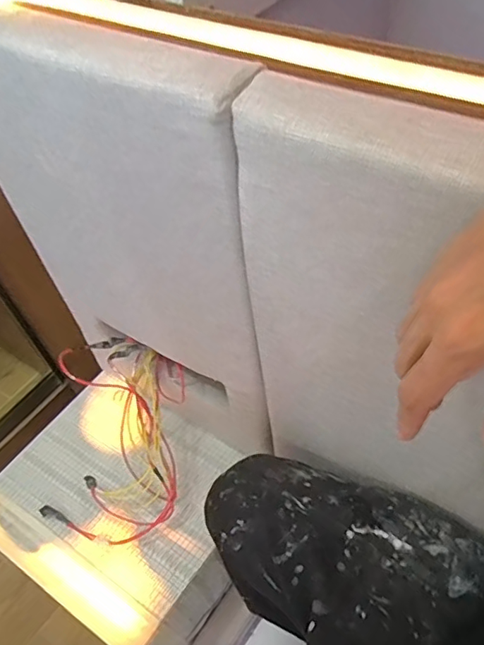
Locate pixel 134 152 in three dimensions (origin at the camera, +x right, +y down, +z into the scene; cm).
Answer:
(-8.5, -13.2, 44.0)

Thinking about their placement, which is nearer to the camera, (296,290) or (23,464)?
(296,290)

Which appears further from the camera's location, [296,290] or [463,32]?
[463,32]

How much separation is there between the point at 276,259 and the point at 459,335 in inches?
7.87

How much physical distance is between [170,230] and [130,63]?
131 mm

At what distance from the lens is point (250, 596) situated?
538 mm

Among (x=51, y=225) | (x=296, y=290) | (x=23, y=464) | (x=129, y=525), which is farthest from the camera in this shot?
(x=23, y=464)

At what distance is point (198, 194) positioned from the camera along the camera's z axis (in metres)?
0.427

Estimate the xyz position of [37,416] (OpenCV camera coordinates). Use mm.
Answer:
(-587, 278, 1508)

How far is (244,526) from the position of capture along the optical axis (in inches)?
20.77

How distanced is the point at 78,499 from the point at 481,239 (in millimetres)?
673

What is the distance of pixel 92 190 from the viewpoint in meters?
0.515

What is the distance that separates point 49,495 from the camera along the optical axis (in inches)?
29.48

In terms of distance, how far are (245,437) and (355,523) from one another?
9.88 inches

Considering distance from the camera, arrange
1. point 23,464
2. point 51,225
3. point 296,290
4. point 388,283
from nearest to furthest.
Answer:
point 388,283 → point 296,290 → point 51,225 → point 23,464

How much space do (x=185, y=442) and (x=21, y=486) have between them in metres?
0.249

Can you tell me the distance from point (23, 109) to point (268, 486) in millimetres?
424

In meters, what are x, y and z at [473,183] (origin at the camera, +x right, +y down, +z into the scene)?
(0.122, -0.072, 0.280)

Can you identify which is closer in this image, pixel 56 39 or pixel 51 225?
pixel 56 39

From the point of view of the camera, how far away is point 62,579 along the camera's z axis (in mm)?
664

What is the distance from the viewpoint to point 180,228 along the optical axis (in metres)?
0.472

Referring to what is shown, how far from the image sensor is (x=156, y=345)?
0.678 m

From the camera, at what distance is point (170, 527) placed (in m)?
0.698
